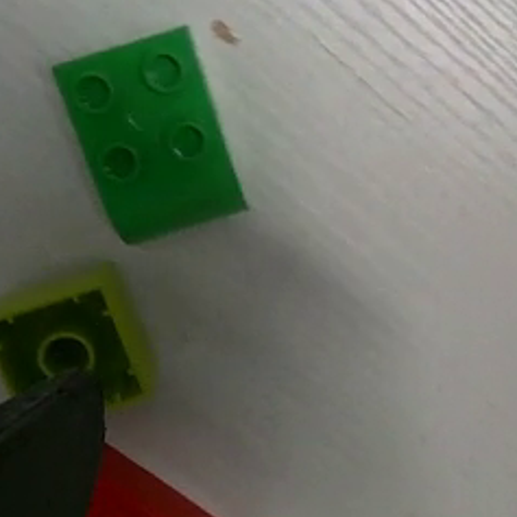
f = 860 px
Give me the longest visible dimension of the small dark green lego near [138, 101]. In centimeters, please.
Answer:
Approximately 4.3 centimeters.
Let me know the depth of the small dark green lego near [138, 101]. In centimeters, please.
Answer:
Maybe 19.1 centimeters.
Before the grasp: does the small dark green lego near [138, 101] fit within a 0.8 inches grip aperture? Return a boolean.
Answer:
false
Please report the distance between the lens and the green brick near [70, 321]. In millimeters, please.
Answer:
That's 203 millimeters.
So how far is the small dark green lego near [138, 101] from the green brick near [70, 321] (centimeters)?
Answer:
5.5 centimeters
